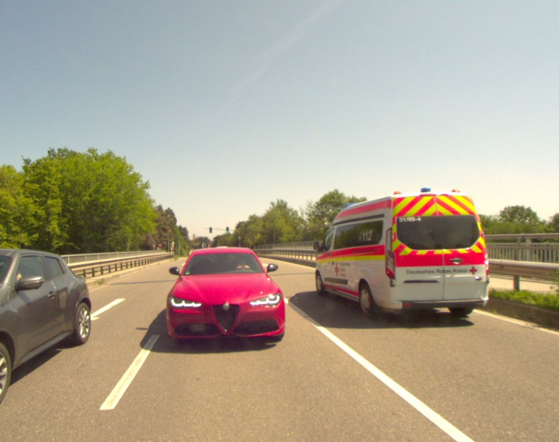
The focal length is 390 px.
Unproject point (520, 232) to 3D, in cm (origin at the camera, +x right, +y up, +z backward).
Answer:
(3693, -218, -6961)

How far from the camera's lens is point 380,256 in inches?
283

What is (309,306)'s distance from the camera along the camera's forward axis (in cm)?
1001

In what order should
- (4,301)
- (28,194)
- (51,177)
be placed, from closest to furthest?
(4,301), (28,194), (51,177)

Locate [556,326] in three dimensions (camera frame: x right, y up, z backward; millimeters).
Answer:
(4458, -1766, -7274)

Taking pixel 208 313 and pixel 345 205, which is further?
pixel 345 205

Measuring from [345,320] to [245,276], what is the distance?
2.45 metres

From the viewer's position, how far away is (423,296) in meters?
5.96

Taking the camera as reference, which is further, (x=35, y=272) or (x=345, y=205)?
(x=345, y=205)

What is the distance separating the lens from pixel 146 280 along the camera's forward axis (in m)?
17.6

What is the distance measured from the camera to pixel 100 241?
159 ft

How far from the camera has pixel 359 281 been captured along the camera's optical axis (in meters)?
8.06

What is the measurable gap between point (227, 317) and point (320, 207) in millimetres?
53957

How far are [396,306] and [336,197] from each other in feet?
174

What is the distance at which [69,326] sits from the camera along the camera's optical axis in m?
5.16

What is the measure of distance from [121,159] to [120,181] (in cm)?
888

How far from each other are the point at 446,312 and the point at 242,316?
2.87 meters

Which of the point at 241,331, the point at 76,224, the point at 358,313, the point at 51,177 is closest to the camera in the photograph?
the point at 241,331

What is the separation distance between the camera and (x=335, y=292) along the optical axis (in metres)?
9.59

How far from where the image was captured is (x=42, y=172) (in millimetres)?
39181

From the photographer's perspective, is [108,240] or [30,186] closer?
[30,186]

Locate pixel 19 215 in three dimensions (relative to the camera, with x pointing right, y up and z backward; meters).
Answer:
(-25.52, 0.60, -34.90)

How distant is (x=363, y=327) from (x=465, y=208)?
2.84 m
